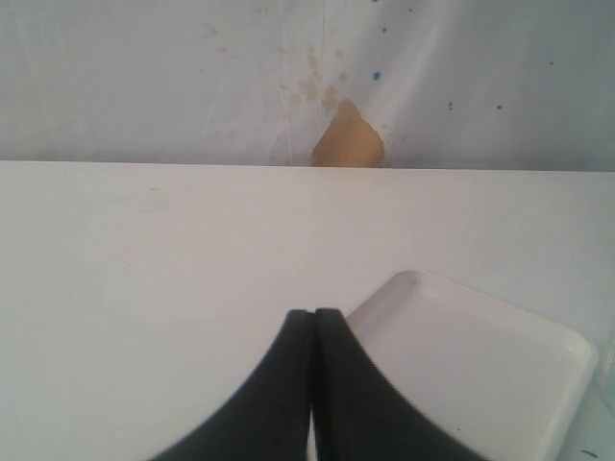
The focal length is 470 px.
the point at (x=128, y=326) z distance from camera = 41.4 cm
the point at (x=247, y=286)–the point at (x=441, y=427) distance = 21.7 cm
farther from viewpoint the point at (x=463, y=101) vs the point at (x=286, y=252) = the point at (x=463, y=101)
